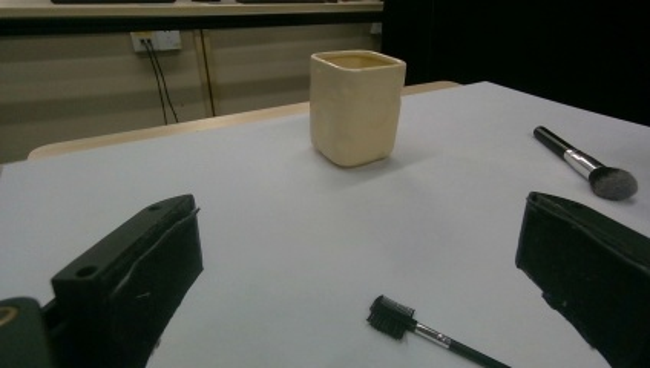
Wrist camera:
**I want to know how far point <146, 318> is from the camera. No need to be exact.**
7 cm

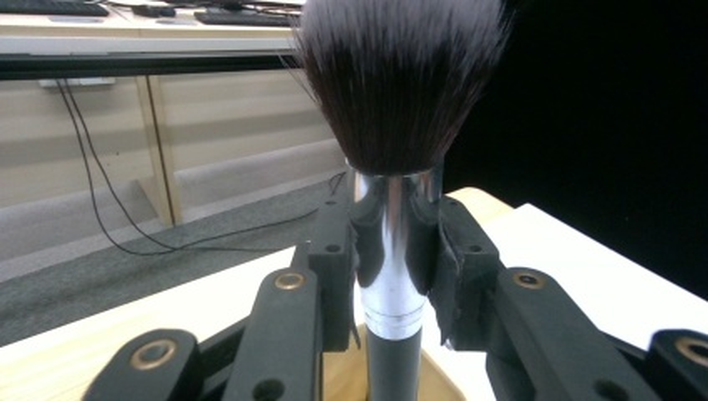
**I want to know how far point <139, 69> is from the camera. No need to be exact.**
76 cm

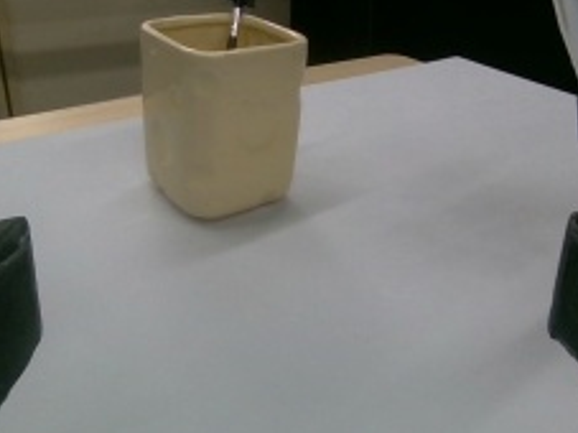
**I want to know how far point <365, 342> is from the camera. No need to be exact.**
27 cm

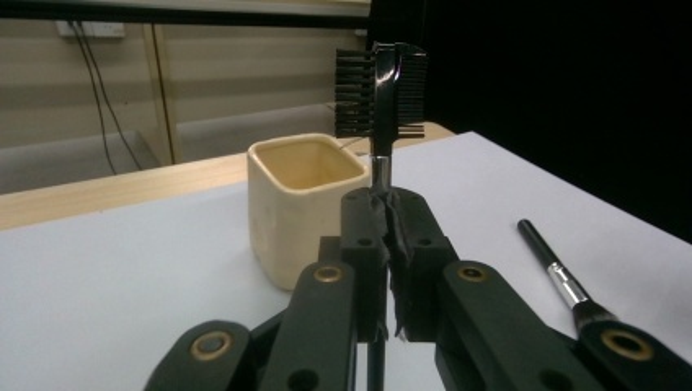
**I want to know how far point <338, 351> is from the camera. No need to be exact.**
5 cm

